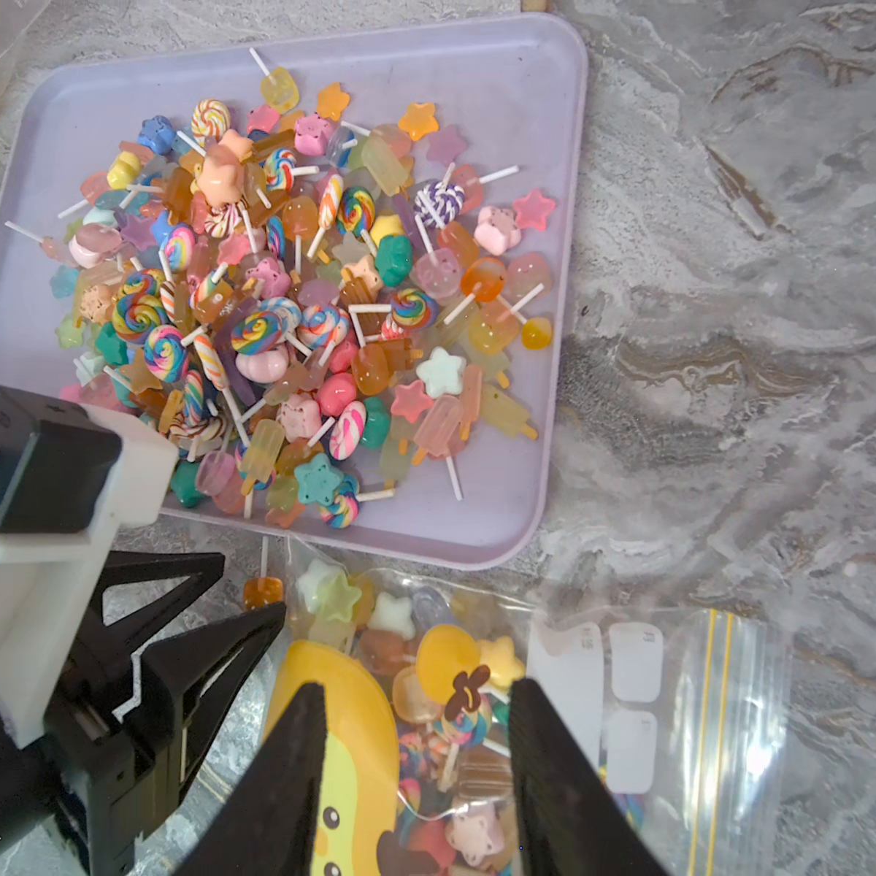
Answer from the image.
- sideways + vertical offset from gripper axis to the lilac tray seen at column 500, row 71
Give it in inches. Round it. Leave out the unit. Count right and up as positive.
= [2, 5]
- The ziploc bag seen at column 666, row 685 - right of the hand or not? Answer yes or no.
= yes
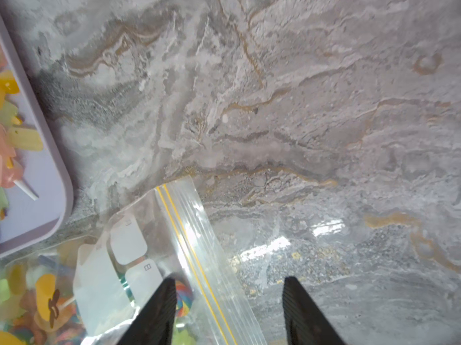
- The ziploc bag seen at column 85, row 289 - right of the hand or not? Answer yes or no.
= no
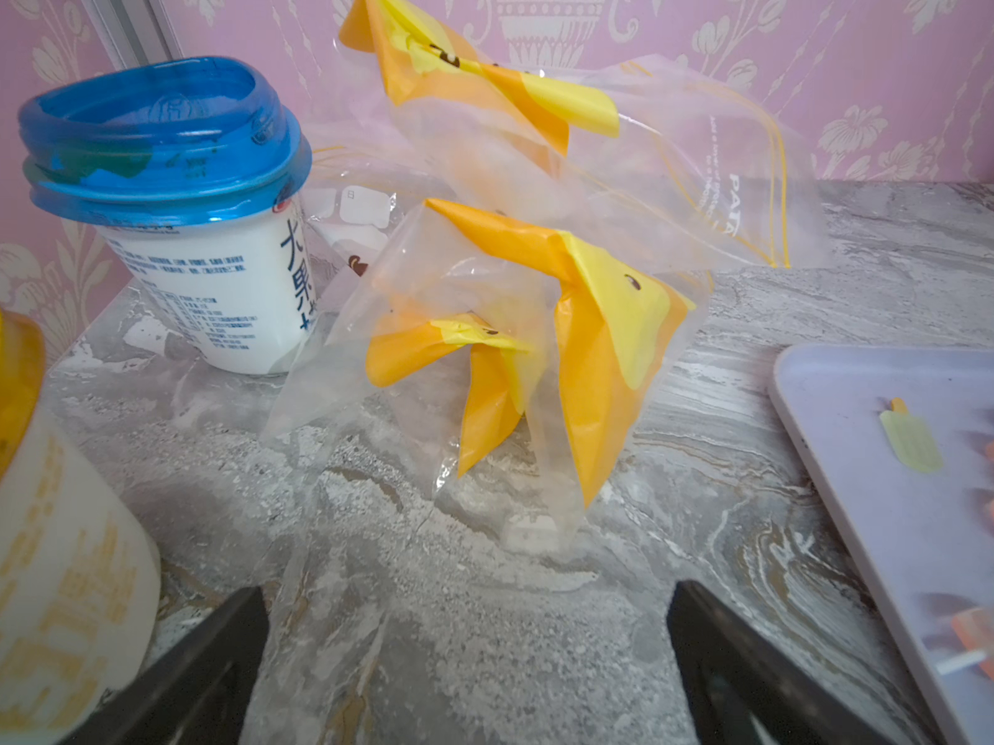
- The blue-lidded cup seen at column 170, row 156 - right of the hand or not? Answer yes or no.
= no
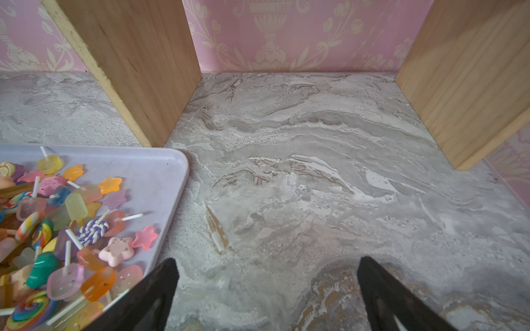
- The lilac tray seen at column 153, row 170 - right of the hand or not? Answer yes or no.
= no
